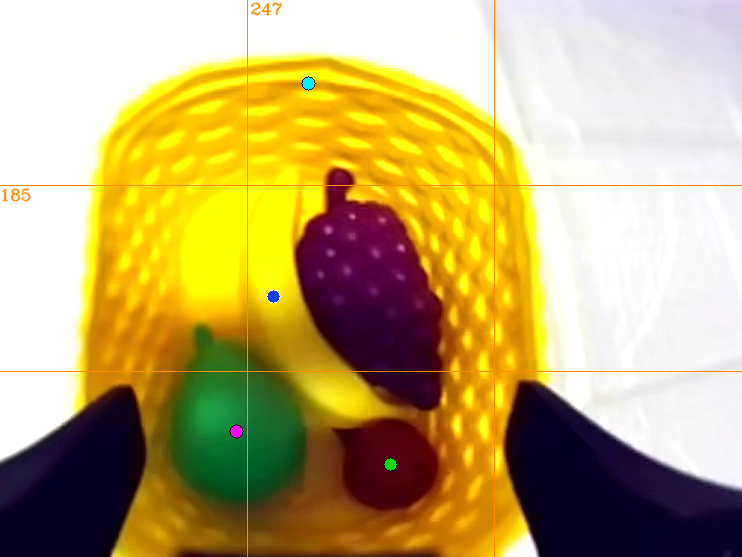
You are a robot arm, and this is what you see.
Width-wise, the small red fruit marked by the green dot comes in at 46 millimetres.
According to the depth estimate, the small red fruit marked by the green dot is 258 millimetres from the camera.
